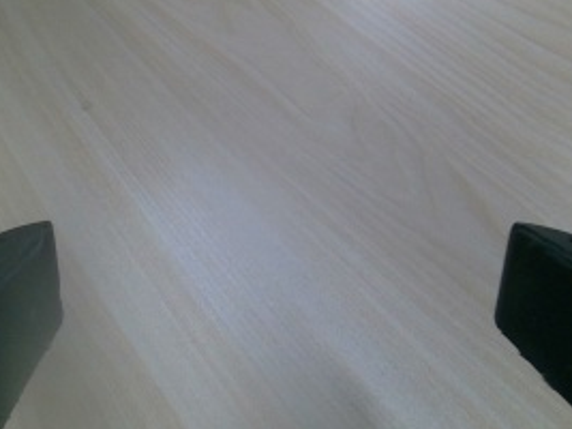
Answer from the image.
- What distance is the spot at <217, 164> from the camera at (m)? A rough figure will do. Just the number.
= 0.21
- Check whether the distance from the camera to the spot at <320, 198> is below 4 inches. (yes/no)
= no
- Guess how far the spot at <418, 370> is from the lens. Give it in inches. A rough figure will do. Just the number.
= 7
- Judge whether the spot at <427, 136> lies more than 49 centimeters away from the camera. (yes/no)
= no
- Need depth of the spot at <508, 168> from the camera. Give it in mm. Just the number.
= 213
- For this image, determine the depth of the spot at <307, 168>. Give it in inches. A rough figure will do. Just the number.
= 8
